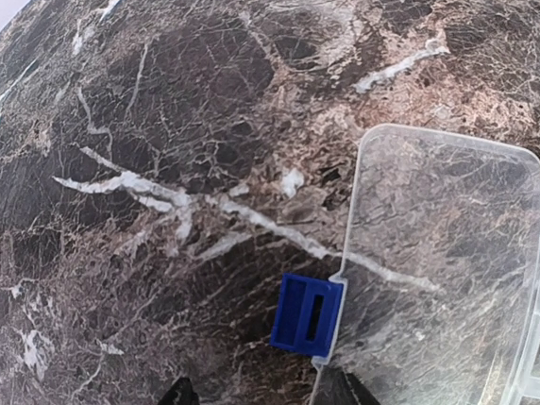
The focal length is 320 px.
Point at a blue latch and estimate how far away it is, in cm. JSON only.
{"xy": [307, 315], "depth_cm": 9.9}
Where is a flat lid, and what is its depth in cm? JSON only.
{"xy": [437, 265], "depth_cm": 9.3}
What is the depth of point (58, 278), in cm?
13.1
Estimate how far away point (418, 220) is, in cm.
9.6
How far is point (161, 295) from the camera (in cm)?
11.6
